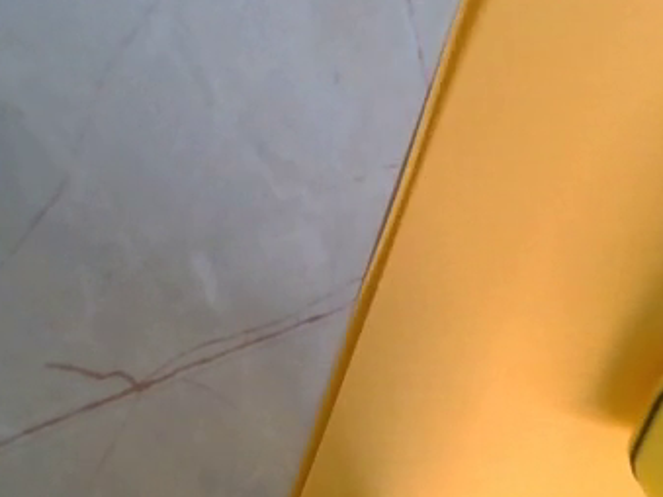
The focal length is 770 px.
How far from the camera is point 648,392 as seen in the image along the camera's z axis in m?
0.12

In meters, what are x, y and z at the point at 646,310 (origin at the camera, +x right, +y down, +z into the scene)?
(0.044, 0.009, 0.106)

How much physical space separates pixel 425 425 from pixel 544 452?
28 millimetres

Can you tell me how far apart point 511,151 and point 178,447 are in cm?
4.2

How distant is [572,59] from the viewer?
0.08m

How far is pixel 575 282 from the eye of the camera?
0.304 ft

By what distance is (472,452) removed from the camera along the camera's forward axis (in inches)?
3.66

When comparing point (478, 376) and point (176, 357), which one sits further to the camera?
point (478, 376)

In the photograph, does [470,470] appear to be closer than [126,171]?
No

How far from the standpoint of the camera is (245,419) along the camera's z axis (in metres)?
0.07

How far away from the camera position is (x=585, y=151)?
0.275 feet

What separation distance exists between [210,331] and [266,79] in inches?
0.80

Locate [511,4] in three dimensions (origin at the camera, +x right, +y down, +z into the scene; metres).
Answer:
(0.016, -0.021, 0.070)

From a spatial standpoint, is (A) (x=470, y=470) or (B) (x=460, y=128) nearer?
(B) (x=460, y=128)

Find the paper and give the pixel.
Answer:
(656, 141)

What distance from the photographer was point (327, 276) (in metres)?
0.07

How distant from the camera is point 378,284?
0.07 meters
